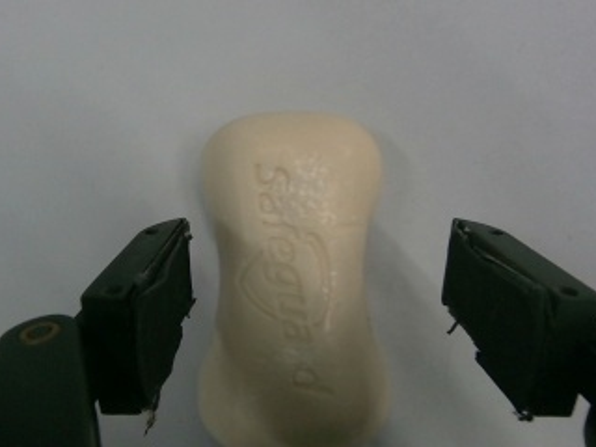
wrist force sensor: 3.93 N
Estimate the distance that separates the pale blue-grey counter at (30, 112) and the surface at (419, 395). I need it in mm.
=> 159 mm.
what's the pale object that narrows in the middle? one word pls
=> soap
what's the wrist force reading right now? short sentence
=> The wrist force sensor reads 3.93 N.
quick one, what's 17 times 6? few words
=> it's 102
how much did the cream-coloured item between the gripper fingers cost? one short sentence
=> I can't tell its price from a photo.
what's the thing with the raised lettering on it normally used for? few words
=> washing hands and body
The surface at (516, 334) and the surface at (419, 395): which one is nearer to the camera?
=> The surface at (516, 334).
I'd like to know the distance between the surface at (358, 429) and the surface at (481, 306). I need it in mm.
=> 43 mm.
